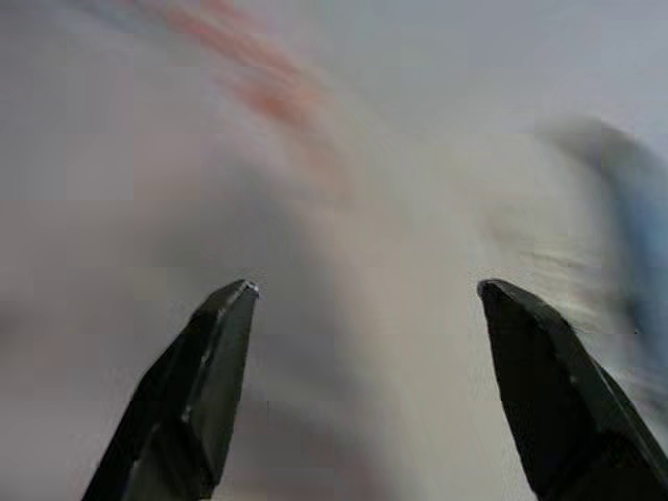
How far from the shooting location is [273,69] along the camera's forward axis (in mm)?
400

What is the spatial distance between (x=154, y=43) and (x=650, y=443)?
32.6cm

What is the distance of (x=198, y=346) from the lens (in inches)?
3.00

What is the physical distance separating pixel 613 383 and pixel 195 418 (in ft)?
0.226

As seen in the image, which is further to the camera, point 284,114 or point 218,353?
point 284,114

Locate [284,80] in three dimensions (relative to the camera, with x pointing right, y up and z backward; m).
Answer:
(-0.051, 0.161, -0.405)

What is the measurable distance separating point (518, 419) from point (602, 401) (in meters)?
0.023

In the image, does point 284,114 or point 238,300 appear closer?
point 238,300

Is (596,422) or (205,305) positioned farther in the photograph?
(205,305)

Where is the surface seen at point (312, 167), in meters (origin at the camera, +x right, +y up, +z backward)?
(-0.022, 0.071, -0.370)

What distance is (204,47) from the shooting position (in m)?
0.321

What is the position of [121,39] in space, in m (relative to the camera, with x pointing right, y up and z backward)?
(-0.136, 0.132, -0.266)

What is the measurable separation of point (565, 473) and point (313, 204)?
287 millimetres

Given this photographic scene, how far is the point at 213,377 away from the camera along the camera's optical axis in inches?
2.97

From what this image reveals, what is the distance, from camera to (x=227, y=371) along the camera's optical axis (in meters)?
0.083

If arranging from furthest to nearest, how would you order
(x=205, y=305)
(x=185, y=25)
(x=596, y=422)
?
(x=185, y=25)
(x=205, y=305)
(x=596, y=422)

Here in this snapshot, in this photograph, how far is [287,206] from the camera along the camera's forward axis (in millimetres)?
303

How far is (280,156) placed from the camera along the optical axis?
32.9 centimetres

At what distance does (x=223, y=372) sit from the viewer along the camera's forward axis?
0.081 meters

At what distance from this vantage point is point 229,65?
0.334m

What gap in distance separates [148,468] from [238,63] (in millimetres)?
344

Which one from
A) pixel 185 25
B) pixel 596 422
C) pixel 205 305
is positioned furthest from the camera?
pixel 185 25

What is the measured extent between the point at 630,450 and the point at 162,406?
70mm
